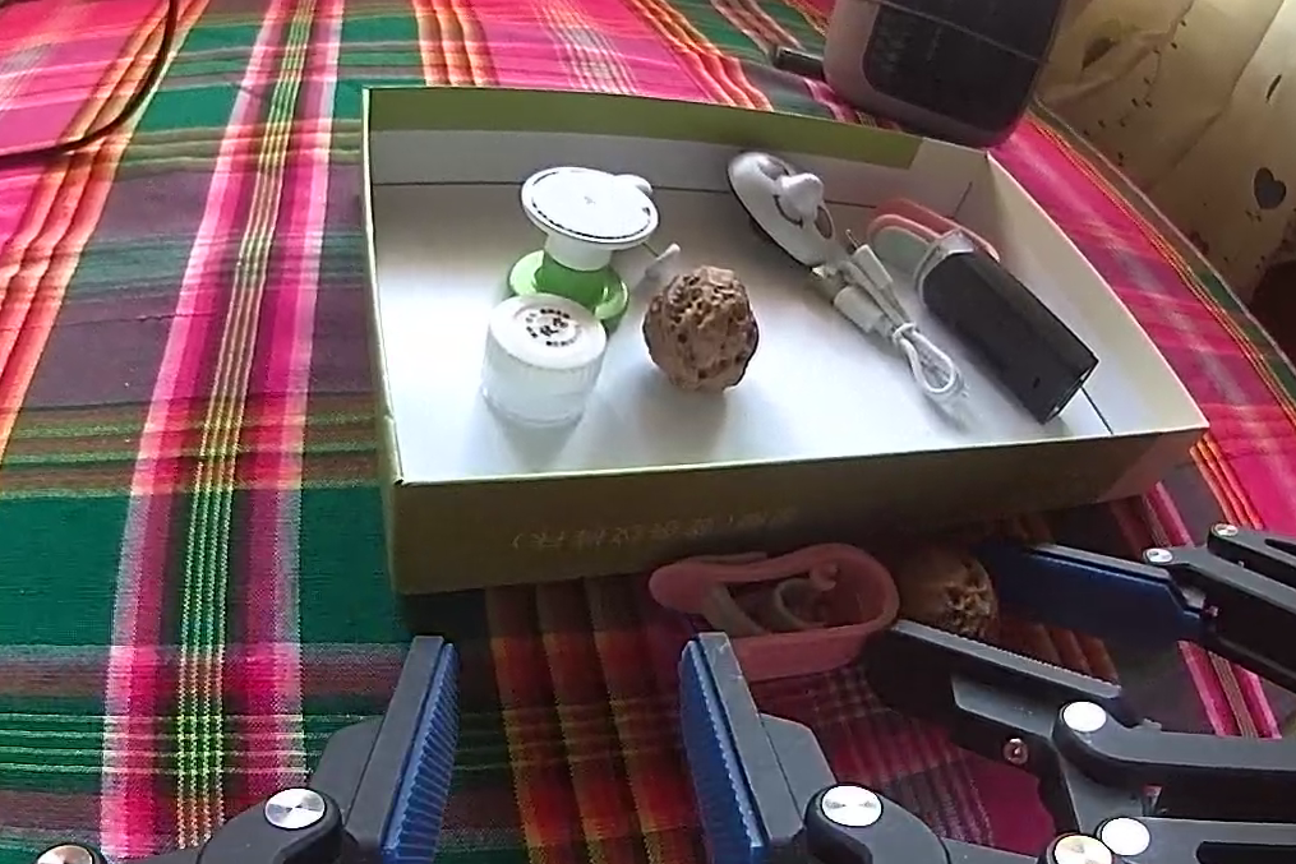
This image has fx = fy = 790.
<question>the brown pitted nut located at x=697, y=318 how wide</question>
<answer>26 mm.</answer>
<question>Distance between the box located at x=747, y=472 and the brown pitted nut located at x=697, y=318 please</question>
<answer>53 mm.</answer>
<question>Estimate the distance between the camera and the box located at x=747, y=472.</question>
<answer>137 mm.</answer>
